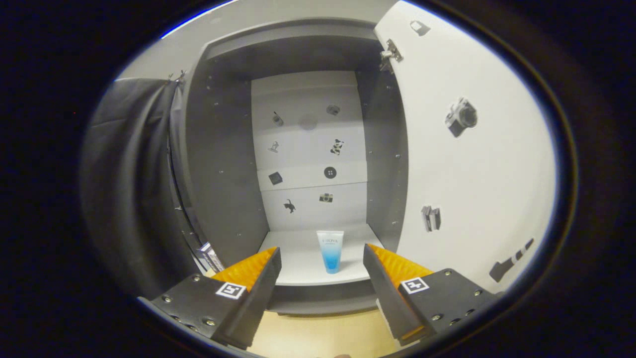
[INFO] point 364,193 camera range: 53 centimeters
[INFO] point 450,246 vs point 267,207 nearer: point 450,246
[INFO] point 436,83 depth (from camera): 11 centimeters
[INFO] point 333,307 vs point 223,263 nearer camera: point 223,263
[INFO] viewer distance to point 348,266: 33 centimeters
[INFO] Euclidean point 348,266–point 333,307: 19 centimeters
